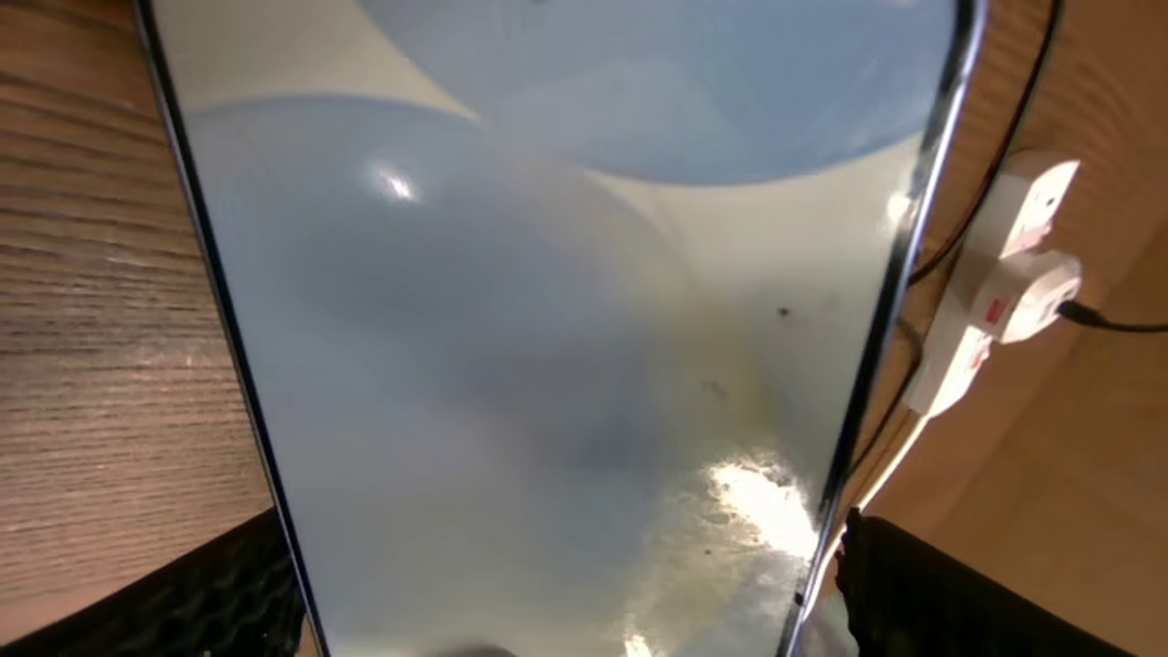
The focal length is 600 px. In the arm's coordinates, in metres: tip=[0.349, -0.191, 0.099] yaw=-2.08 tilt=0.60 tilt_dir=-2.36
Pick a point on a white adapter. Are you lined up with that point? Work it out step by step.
White adapter: at (1011, 283)
Spot straight below the gripper: (579, 539)
Offset right in the picture ≈ 0.360 m
Offset up in the picture ≈ -0.101 m (measured parallel to the ground, though from here the point appears above the landing spot)
Picture right, in the arm's axes = (cos(yaw), sin(yaw)) = (cos(-2.08), sin(-2.08)) = (-0.487, -0.873)
Picture up, in the arm's axes = (-sin(yaw), cos(yaw)) = (0.873, -0.487)
Move = offset right · picture right + offset up · picture up = 0.360 · (-0.487, -0.873) + (-0.101) · (0.873, -0.487) = (-0.263, -0.265) m
Goal = tip + move = (0.349, -0.191) + (-0.263, -0.265) = (0.086, -0.456) m
Distance to move = √((-0.263)² + (-0.265)²) = 0.373 m
Lined up (within 0.02 m)? 0.373 ≥ 0.02, so no
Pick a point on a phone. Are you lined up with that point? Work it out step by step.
Phone: at (557, 207)
Spot straight below the gripper: (579, 539)
Offset right in the picture ≈ 0.003 m
Offset up in the picture ≈ 0.053 m
Picture right, in the arm's axes = (cos(yaw), sin(yaw)) = (cos(-2.08), sin(-2.08)) = (-0.487, -0.873)
Picture up, in the arm's axes = (-sin(yaw), cos(yaw)) = (0.873, -0.487)
Move = offset right · picture right + offset up · picture up = 0.003 · (-0.487, -0.873) + 0.053 · (0.873, -0.487) = (0.045, -0.028) m
Goal = tip + move = (0.349, -0.191) + (0.045, -0.028) = (0.394, -0.219) m
Distance to move = √(0.045² + (-0.028)²) = 0.053 m
Lined up (within 0.02 m)? 0.053 ≥ 0.02, so no
